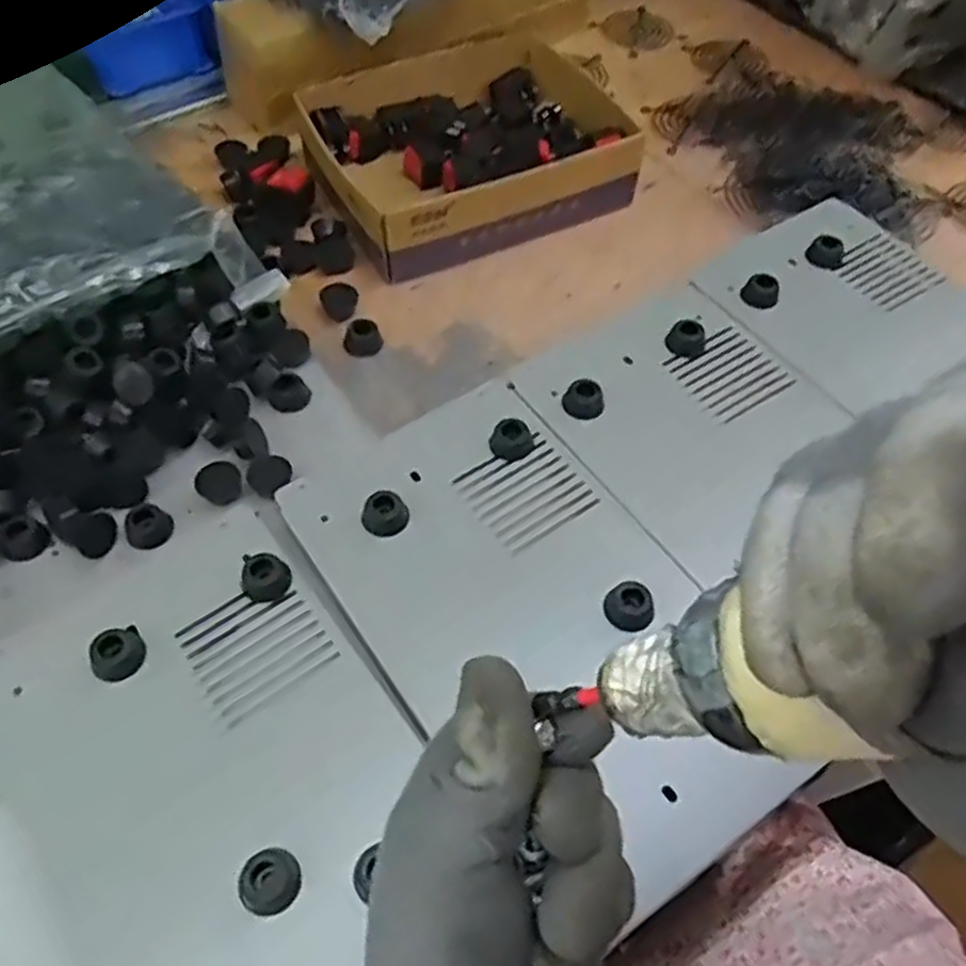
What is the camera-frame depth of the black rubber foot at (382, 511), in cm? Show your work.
Opposite edges: (361, 514), (409, 514)
True size across the line of sight ~ 2.6 cm
Size in pixels = 409 - 361 = 48 px
Focal length ~ 820 px
Depth = focal length * true size / size in pixels = 820 * 2.6 / 48 = 44.4 cm
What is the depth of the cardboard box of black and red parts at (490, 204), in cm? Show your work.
Opposite edges: (337, 200), (619, 105)
True size across the line of sight ~ 21.5 cm
Size in pixels = sqrt((619 - 337)**2 + (200 - 105)**2) = 298 px
Depth = focal length * true size / size in pixels = 820 * 21.5 / 298 = 59.2 cm
